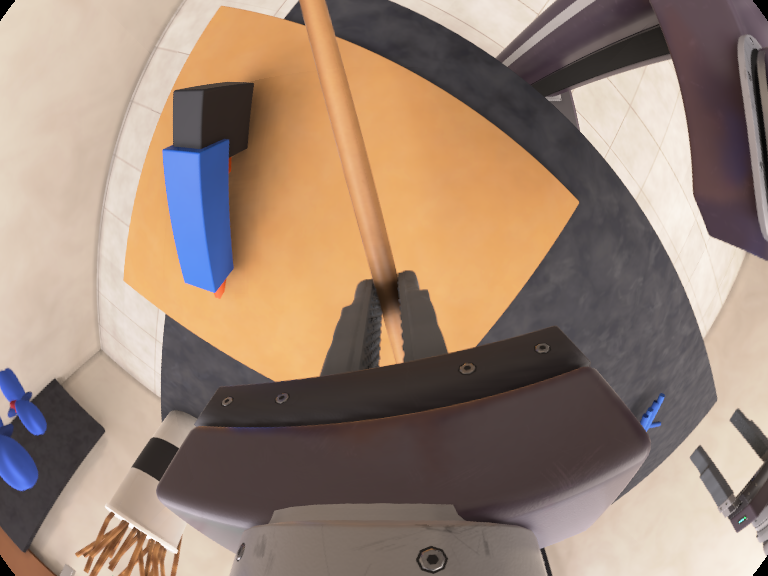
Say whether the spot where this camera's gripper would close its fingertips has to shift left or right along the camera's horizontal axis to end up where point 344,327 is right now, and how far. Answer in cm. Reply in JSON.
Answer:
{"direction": "left", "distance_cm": 2.2}

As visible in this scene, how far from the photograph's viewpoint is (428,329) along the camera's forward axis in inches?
4.23

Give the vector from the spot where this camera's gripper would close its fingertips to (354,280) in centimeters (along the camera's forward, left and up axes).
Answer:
(15.1, 3.9, 1.2)

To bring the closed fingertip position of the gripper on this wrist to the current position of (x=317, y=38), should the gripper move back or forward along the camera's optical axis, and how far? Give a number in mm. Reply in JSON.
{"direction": "back", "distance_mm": 73}

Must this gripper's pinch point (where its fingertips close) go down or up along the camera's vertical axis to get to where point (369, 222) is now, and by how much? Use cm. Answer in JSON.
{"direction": "up", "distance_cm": 3.9}

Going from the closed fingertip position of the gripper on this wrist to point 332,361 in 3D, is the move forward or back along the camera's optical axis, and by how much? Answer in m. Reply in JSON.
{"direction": "back", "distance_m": 0.083}

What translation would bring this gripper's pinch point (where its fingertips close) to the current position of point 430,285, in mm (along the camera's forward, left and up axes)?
(153, -53, 6)

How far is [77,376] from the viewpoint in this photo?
105.2cm

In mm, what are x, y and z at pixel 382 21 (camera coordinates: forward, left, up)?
(226, 2, 313)

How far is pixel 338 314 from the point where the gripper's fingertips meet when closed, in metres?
0.183

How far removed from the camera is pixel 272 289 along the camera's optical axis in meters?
0.343

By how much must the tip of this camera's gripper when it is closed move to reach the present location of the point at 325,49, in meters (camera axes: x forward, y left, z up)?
(-0.070, 0.036, 0.136)

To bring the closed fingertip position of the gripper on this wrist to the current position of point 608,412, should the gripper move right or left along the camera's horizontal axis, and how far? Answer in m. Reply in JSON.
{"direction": "right", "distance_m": 0.040}

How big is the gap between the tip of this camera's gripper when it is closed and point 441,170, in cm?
17.6

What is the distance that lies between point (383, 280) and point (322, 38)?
0.151m

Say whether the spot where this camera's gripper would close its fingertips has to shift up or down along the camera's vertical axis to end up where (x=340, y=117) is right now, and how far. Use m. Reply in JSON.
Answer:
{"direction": "up", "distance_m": 0.095}

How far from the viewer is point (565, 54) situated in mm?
290

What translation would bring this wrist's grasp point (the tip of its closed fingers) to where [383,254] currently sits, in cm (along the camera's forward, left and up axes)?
(-2.3, 0.4, 2.2)
